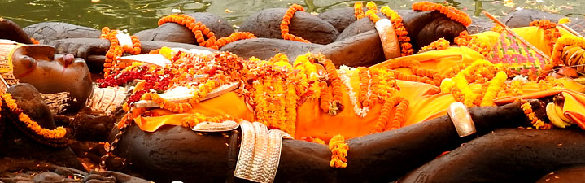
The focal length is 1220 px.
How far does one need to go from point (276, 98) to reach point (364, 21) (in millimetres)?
1293

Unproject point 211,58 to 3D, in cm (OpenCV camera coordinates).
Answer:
(-36, -14, 537)

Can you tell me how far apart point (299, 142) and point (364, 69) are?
0.66 metres

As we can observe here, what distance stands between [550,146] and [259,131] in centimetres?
116

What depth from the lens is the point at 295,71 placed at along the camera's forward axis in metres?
5.30

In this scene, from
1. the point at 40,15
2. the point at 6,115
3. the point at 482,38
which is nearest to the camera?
the point at 6,115

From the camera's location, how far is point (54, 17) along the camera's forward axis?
8497 millimetres

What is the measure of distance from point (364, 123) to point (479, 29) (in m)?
1.49

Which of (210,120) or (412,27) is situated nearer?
(210,120)

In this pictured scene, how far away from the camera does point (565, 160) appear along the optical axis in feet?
15.9

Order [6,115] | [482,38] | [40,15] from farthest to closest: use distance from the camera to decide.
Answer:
[40,15] > [482,38] > [6,115]

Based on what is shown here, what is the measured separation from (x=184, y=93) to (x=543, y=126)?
148cm

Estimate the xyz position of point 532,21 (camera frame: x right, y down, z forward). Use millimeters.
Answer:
(1300, -379, 6619)

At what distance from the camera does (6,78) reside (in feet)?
16.8

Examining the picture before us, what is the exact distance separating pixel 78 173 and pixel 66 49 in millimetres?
1214

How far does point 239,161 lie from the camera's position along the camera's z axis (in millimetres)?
4865

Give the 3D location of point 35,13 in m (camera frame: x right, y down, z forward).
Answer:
(-1.81, -0.55, 8.57)

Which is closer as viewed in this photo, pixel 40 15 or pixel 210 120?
pixel 210 120

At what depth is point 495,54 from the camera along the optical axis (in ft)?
18.4

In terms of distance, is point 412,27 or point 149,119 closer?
point 149,119

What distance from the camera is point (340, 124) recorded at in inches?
208

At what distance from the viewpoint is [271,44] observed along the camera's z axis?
631cm

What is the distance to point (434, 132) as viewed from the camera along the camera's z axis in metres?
4.95
